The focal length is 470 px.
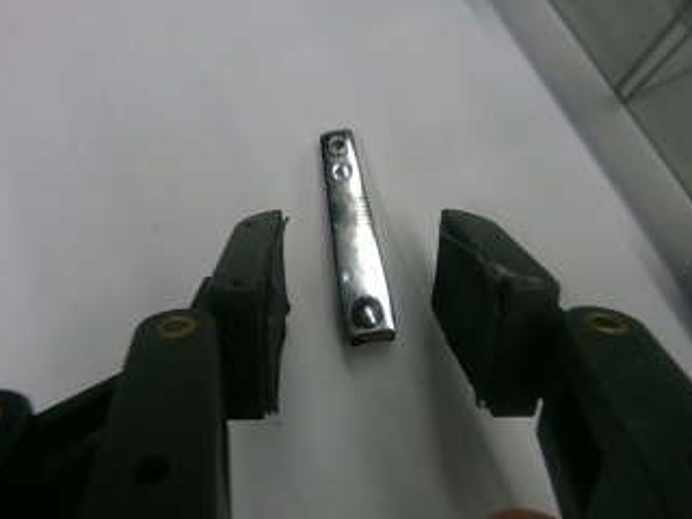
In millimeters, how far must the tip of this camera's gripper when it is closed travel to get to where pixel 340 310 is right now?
11

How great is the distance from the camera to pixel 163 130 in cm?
13.3

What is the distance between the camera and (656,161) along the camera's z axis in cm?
12.2

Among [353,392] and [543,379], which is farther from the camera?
[353,392]

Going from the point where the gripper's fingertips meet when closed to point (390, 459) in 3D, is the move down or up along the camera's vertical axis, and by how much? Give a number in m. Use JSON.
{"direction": "down", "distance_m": 0.041}

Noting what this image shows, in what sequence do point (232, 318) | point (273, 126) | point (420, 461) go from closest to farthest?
point (232, 318) < point (420, 461) < point (273, 126)

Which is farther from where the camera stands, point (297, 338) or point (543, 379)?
point (297, 338)

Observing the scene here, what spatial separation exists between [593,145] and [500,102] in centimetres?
2.6

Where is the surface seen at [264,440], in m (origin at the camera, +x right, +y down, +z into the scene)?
(-0.020, 0.044, 0.114)

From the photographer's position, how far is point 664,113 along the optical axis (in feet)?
0.37

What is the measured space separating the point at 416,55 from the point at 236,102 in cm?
5.3

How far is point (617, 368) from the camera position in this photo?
0.06m

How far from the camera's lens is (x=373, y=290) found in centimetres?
11.2

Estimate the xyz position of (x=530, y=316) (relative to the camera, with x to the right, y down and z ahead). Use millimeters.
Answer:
(29, 9, 74)

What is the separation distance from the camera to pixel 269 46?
137 millimetres

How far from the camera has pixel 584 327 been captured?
7.1 centimetres

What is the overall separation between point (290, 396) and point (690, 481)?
0.08 meters

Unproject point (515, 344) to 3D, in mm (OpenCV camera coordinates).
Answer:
(27, 14, 76)

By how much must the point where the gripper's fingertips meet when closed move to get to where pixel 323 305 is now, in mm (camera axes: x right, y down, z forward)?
(-10, 5, 8)

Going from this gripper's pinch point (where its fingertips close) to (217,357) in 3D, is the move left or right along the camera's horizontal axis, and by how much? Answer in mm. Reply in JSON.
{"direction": "left", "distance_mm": 22}

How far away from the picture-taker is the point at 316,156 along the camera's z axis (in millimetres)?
129

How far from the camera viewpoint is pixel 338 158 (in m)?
0.12

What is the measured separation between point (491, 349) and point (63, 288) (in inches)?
4.41

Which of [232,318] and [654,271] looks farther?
[654,271]

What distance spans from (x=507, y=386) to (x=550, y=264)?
0.168 ft

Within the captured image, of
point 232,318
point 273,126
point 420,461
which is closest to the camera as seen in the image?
point 232,318

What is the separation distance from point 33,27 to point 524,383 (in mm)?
171
